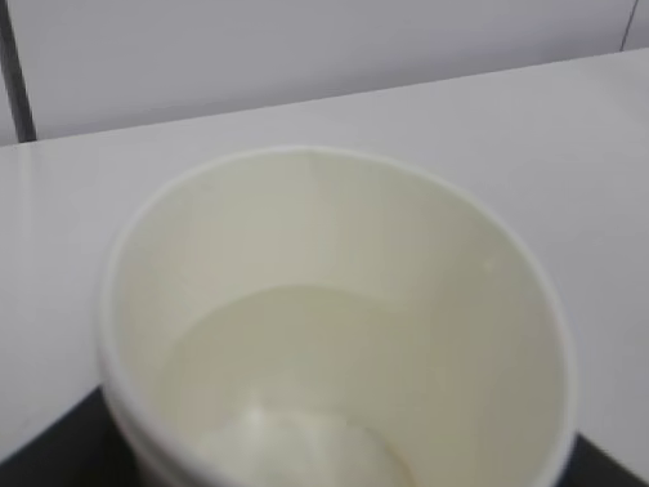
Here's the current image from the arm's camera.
From the viewpoint of this photo, the spot at pixel [533, 110] is 34.3 cm away.
The camera sees the spot at pixel [41, 124] at a depth of 29.5 cm.
Depth comparison of the spot at pixel [111, 173] and the spot at pixel [66, 289]: the farther is the spot at pixel [111, 173].
Seen from the camera, the spot at pixel [88, 240] lies at a depth of 23.3 cm.
The spot at pixel [533, 110] and the spot at pixel [72, 28] sit about 23.5 cm from each other.
From the camera's viewpoint, the farther of the spot at pixel [72, 28] and the spot at pixel [72, 249] is the spot at pixel [72, 28].
